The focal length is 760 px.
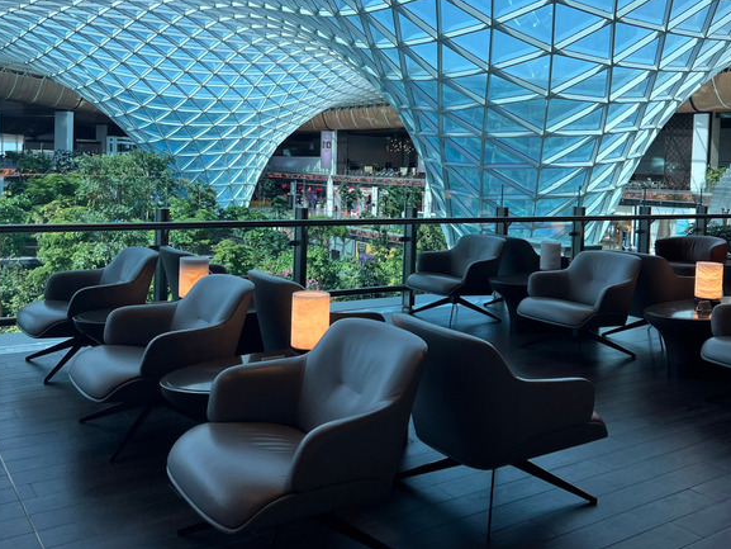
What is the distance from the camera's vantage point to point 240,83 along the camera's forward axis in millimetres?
35715

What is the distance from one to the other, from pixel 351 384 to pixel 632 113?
767 inches

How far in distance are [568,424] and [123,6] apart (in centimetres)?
2632

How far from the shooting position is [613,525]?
11.7 feet

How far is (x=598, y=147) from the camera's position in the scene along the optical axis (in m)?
21.5

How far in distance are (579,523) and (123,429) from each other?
9.25 ft

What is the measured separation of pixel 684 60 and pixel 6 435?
62.4 feet

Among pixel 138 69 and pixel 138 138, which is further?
pixel 138 138

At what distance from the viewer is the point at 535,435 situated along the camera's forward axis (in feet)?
12.0

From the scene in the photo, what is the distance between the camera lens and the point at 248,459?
10.3 ft

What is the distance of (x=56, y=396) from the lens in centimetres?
551

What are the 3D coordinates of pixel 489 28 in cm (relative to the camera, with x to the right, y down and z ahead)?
(288, -569, 1764)

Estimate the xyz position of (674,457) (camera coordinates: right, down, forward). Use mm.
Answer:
(1829, 1079, 4492)

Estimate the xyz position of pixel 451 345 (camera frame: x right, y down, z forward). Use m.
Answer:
(0.40, 0.33, 3.55)

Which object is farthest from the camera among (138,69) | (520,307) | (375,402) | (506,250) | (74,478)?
(138,69)

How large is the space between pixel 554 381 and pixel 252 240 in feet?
17.2

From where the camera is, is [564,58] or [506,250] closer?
[506,250]

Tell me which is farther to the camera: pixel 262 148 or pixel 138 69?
pixel 262 148

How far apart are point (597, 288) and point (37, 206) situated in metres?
20.0

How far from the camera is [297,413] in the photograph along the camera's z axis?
3.68 m

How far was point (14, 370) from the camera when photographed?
20.2 feet

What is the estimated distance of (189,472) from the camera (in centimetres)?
309

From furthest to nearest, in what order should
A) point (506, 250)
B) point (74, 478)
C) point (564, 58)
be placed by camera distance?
point (564, 58)
point (506, 250)
point (74, 478)
